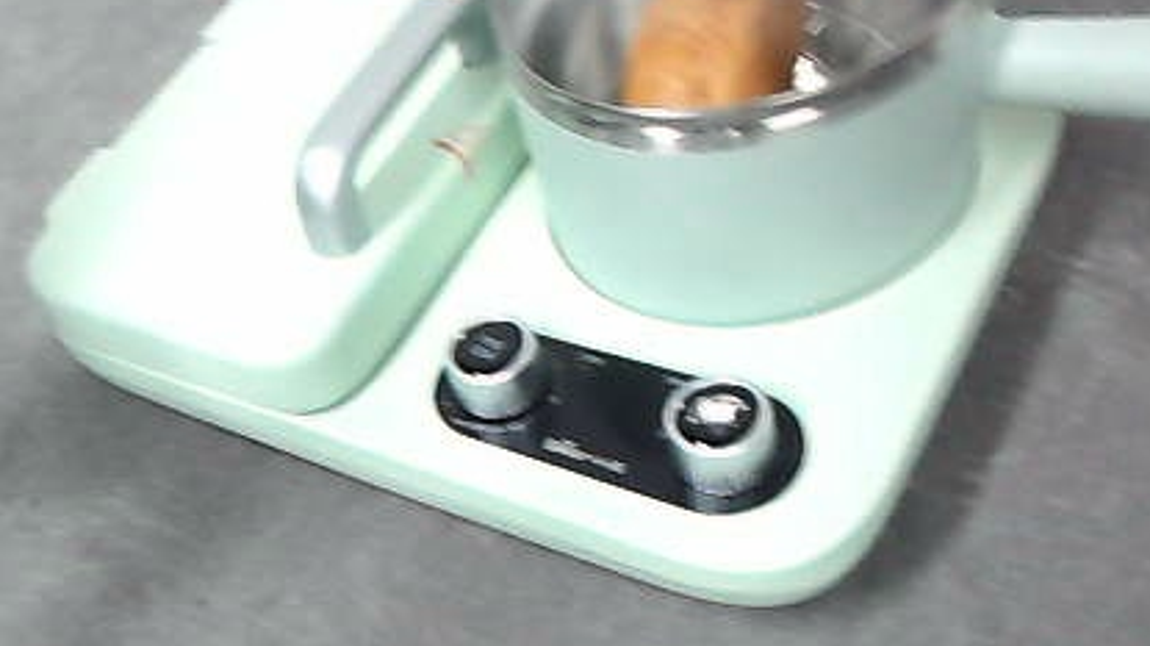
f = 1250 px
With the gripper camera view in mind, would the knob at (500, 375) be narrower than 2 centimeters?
No.
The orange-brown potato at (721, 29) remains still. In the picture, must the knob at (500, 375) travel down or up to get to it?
Up.
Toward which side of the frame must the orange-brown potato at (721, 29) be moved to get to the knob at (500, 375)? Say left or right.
Left.
